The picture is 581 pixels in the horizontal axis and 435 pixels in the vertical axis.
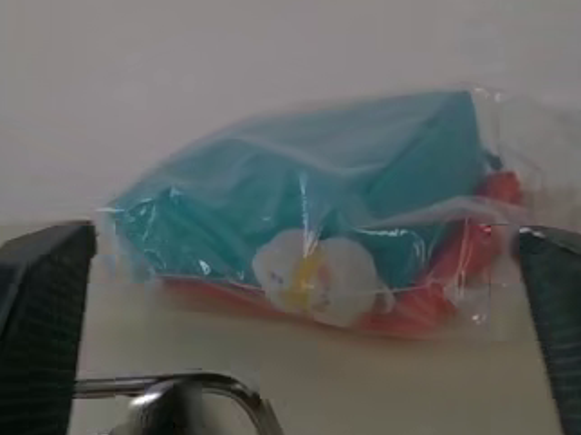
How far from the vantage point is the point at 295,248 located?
1.314 ft

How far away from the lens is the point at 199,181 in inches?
18.58

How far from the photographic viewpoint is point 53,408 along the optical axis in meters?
0.078

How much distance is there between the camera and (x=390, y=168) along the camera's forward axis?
42.5 cm

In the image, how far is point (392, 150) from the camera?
435mm

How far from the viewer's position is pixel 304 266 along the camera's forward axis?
39.9 centimetres

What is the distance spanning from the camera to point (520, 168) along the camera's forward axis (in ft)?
1.512

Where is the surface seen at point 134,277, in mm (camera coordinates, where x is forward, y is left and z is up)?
(519, 115, -44)

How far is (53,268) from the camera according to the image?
0.080 metres

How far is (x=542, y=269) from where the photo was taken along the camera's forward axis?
10.0 centimetres
